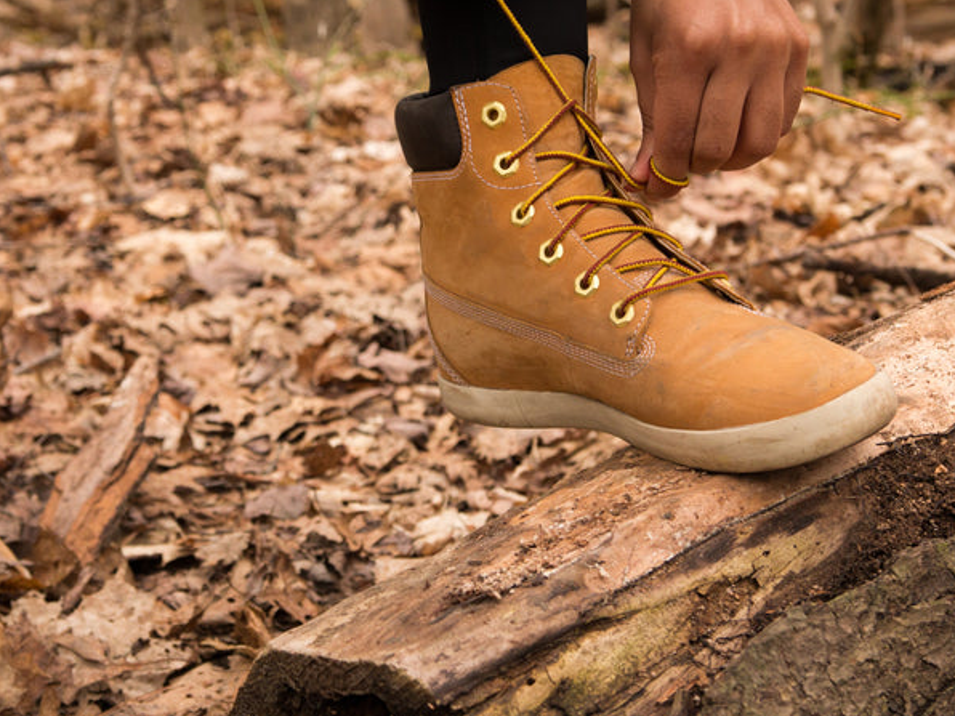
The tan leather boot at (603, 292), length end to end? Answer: 32.7 centimetres.
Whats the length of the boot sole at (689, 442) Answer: 24.6 centimetres.
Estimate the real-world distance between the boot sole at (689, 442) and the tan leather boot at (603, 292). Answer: 10.8 centimetres.
